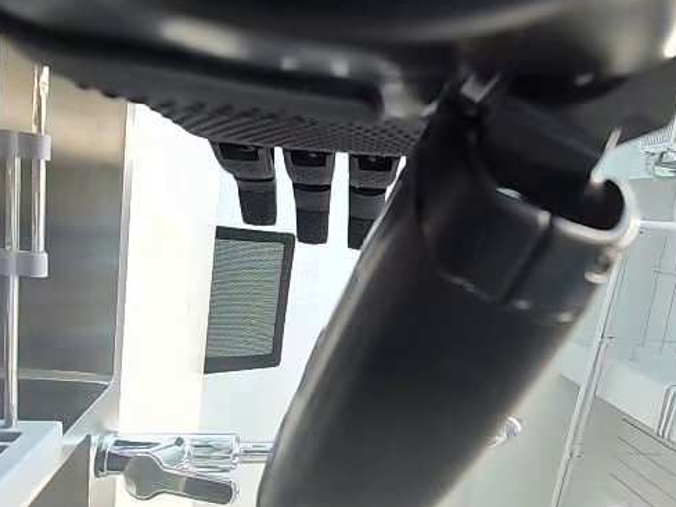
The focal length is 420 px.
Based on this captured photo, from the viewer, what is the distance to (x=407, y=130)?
6.5cm

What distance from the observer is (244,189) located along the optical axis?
6.17 inches

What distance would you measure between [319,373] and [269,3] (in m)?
0.050

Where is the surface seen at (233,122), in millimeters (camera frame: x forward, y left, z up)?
(71, 17, 21)

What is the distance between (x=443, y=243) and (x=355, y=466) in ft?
0.135

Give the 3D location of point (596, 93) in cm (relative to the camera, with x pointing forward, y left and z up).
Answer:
(4.8, -3.1, 1.9)

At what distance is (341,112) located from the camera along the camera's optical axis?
0.061m

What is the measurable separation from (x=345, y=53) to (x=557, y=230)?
0.105 ft

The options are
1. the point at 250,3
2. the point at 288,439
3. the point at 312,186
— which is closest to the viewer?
the point at 250,3

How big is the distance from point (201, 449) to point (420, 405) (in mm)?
455

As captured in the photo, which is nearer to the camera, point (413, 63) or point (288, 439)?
point (413, 63)

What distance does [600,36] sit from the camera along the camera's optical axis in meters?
0.042

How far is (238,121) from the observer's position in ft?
0.231

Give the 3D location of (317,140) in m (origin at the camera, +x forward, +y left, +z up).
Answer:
(0.079, 0.004, 0.021)

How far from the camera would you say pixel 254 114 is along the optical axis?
66mm

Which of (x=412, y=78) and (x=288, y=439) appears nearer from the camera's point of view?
(x=412, y=78)

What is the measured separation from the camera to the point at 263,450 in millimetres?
467

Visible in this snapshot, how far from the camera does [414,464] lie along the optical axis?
0.067 metres

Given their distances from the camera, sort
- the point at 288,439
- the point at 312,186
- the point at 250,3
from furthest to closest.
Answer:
the point at 312,186 → the point at 288,439 → the point at 250,3

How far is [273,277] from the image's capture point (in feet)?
4.406

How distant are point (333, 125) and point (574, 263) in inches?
1.61

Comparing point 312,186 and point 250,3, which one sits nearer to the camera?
point 250,3

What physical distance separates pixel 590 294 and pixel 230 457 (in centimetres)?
47.4
